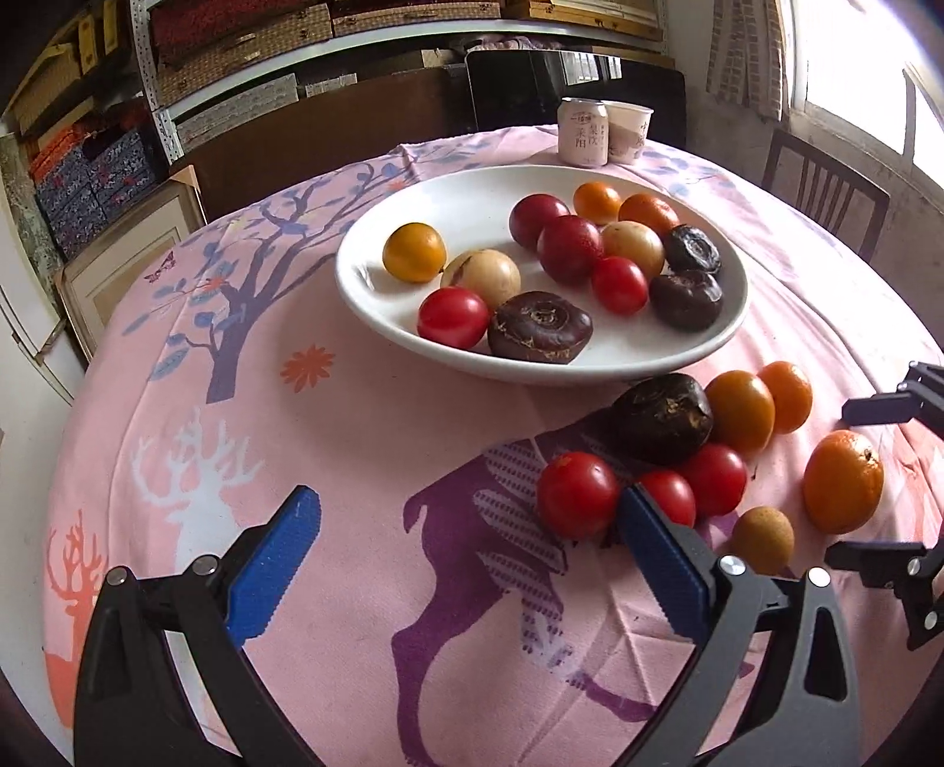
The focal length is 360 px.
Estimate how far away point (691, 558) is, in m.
0.067
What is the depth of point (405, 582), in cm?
11.8
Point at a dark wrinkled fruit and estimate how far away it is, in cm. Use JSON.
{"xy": [536, 325], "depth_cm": 14.6}
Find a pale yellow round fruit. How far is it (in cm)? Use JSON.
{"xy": [631, 241], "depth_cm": 18.0}
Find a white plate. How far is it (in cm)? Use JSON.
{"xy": [466, 206], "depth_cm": 27.3}
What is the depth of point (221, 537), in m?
0.128
